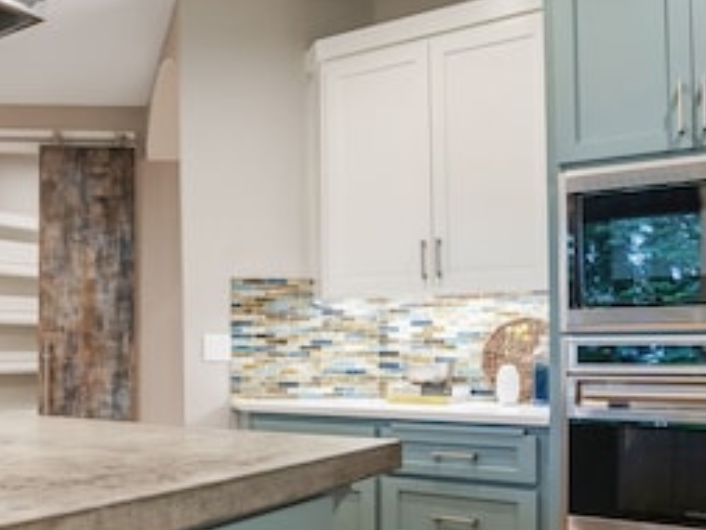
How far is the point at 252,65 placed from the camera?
3590 millimetres

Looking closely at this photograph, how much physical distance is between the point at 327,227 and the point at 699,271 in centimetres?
130

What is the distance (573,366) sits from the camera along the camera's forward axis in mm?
2783

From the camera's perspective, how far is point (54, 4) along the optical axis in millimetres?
3569

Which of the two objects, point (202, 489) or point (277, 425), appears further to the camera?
point (277, 425)

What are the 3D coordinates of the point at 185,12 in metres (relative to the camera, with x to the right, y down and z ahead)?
(-0.71, -1.04, 3.55)

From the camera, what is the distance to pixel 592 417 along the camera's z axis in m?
2.75

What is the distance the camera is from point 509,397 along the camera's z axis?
3.22m

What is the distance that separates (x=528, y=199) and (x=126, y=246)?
8.46ft

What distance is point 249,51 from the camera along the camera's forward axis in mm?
3594

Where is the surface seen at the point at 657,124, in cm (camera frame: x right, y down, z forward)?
(84, -40, 280)

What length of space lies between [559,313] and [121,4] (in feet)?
7.33

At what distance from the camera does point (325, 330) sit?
11.9 feet

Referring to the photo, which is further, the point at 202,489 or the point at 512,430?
the point at 512,430

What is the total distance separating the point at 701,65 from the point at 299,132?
1.46 meters

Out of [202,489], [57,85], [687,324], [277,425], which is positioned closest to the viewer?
[202,489]

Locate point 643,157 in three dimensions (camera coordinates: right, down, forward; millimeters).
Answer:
(809, -301, 2807)

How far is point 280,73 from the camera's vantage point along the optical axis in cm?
362

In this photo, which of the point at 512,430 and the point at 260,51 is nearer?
the point at 512,430

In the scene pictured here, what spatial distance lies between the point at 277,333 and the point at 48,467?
2.35 m

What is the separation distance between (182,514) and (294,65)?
2.82 m

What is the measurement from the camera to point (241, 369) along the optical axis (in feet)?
11.4

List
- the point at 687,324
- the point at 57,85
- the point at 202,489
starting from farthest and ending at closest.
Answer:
the point at 57,85, the point at 687,324, the point at 202,489
